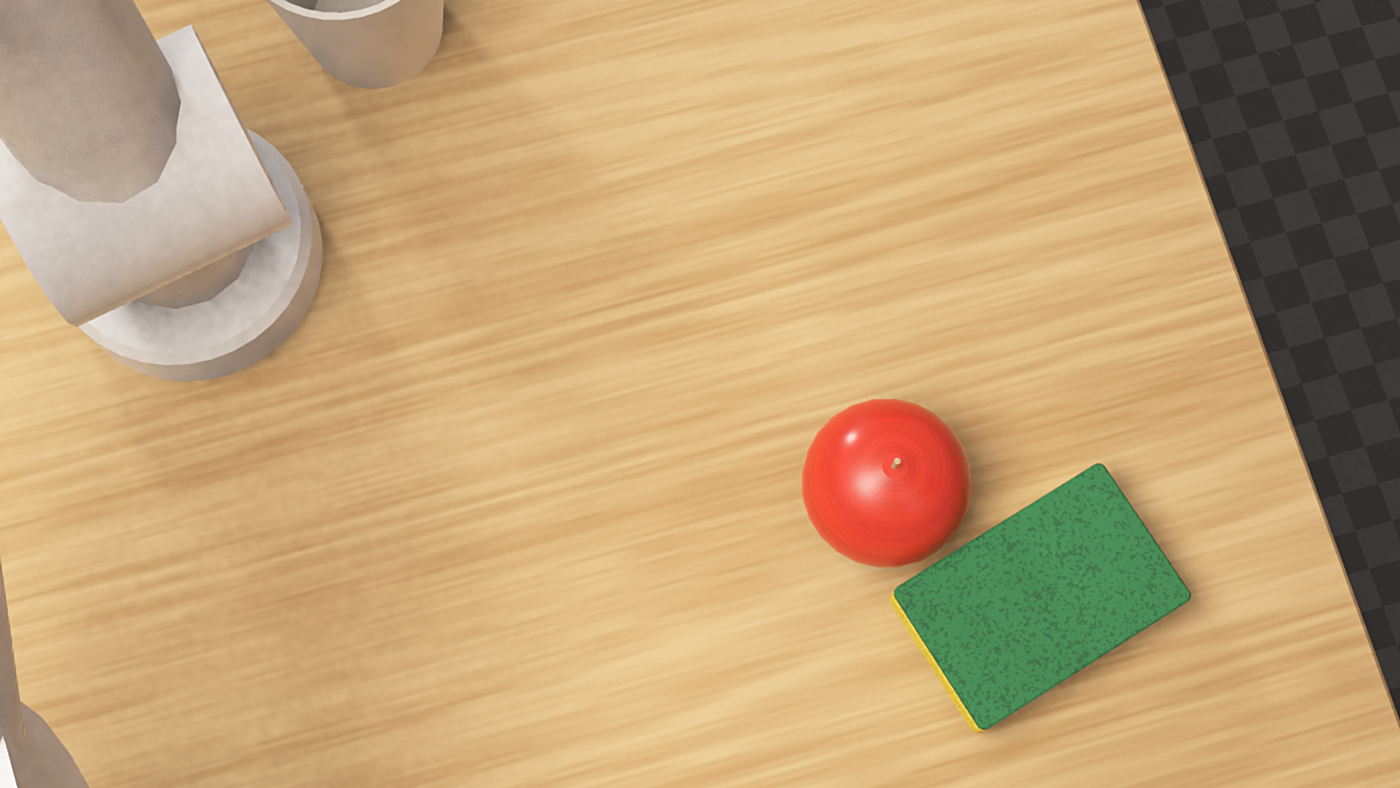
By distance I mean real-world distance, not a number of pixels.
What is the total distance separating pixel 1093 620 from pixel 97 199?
426 mm

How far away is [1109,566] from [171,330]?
15.86 inches

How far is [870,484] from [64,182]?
32.6cm

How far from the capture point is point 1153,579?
82.1cm

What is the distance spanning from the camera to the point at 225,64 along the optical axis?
2.946ft

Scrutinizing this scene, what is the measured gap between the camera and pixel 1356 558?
5.395ft

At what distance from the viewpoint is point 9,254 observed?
87.4 cm

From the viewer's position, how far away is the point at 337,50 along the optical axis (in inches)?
33.01

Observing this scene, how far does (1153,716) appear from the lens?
2.728 feet

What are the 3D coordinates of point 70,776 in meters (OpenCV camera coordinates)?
(-0.204, 0.124, 0.642)

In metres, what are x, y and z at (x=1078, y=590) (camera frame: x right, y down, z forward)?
(0.156, 0.081, 0.820)

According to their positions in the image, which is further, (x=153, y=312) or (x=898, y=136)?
(x=898, y=136)

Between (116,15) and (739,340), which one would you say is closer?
(116,15)

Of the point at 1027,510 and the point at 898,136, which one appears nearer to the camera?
the point at 1027,510

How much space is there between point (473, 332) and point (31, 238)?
205mm

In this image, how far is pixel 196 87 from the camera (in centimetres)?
73.8

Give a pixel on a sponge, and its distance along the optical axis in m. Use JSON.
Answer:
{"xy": [1038, 597], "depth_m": 0.819}

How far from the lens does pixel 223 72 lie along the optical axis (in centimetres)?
89.7
